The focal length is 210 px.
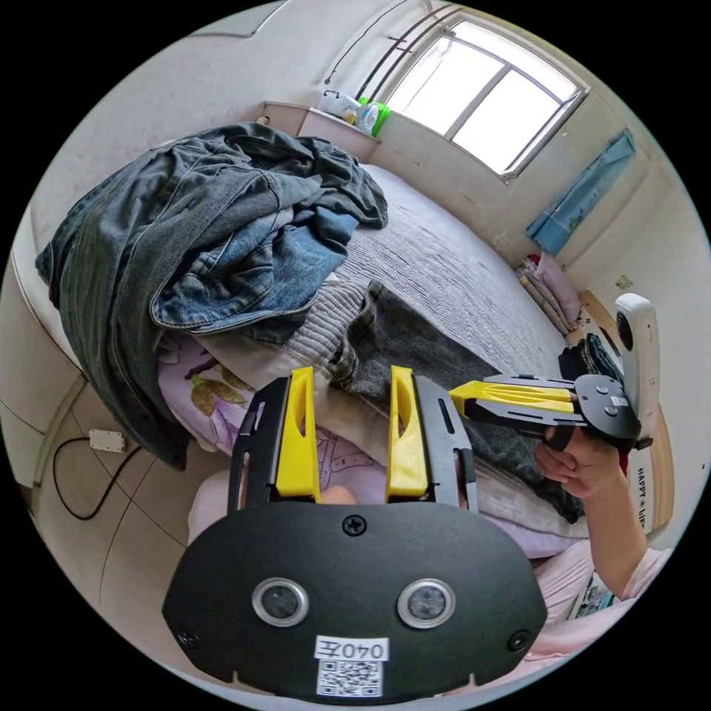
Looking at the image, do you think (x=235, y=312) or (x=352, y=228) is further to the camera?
(x=352, y=228)

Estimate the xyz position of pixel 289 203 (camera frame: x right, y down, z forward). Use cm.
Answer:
(-10.0, -23.0, 24.1)

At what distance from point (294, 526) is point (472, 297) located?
0.69 m

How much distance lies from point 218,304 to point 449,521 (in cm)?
24.8

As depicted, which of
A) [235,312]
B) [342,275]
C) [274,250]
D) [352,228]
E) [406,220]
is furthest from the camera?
[406,220]

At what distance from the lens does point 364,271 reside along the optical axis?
34.8 centimetres

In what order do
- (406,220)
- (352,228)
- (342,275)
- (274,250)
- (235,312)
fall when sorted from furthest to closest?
(406,220)
(352,228)
(342,275)
(274,250)
(235,312)

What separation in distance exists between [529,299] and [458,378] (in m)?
1.77

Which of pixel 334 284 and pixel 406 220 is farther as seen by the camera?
pixel 406 220

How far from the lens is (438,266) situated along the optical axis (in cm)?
57.3

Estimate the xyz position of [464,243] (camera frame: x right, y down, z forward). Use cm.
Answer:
(66.9, -75.4, 109.8)

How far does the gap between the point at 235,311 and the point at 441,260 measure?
2.147ft

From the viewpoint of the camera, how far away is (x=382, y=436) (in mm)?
208

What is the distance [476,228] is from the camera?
1.80m

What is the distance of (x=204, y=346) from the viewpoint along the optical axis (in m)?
0.19

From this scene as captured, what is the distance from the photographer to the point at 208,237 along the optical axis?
5.87 inches

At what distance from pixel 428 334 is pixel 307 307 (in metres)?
0.17

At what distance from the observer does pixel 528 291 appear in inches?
59.82

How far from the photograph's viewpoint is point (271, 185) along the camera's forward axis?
195 mm

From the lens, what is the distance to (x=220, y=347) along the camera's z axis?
0.19 meters

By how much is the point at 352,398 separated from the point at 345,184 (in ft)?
1.76

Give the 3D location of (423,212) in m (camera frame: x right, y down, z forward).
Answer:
(0.384, -0.893, 1.028)

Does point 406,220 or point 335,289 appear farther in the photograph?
point 406,220
